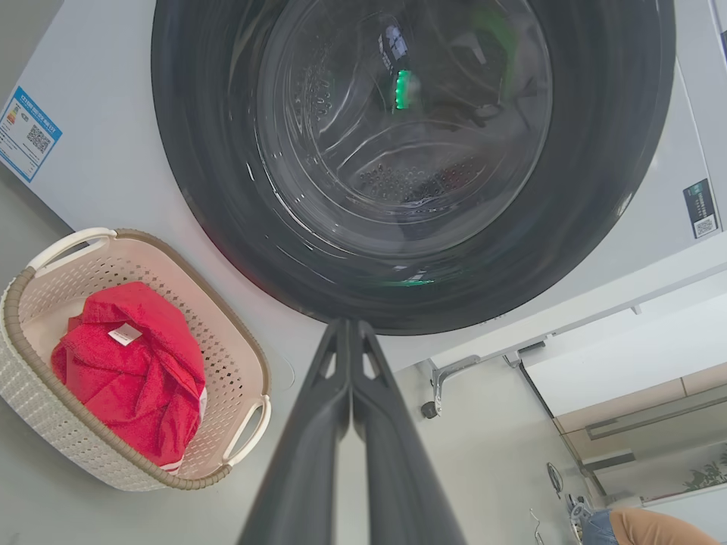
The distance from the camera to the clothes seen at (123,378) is 15.5 inches.
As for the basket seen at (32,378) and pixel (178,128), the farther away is pixel (178,128).
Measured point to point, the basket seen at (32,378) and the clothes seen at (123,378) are 4.5 inches apart.
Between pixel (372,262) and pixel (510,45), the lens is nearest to pixel (510,45).
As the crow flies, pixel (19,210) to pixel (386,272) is 18.7 inches.
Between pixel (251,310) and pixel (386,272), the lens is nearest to pixel (386,272).
